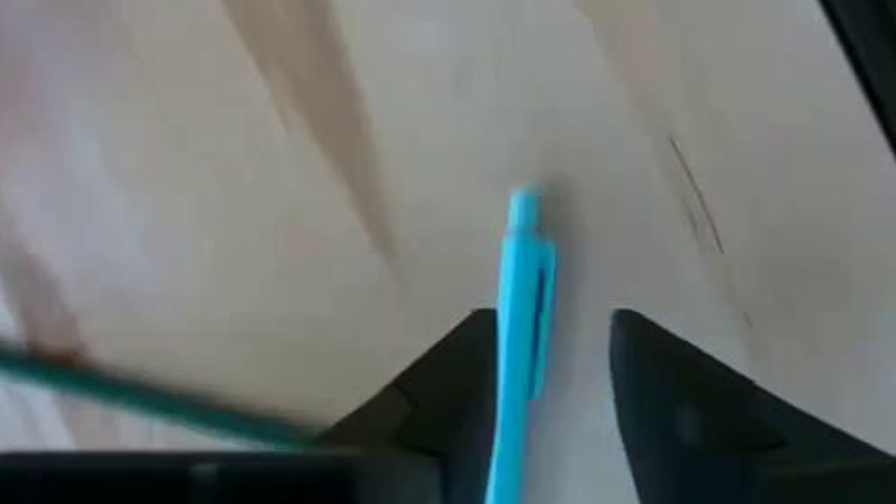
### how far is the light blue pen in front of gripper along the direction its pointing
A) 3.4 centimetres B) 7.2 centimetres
A

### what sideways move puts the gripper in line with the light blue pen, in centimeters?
Left 0.6 centimetres.

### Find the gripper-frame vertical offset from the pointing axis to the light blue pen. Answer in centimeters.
Up 0.4 centimetres.

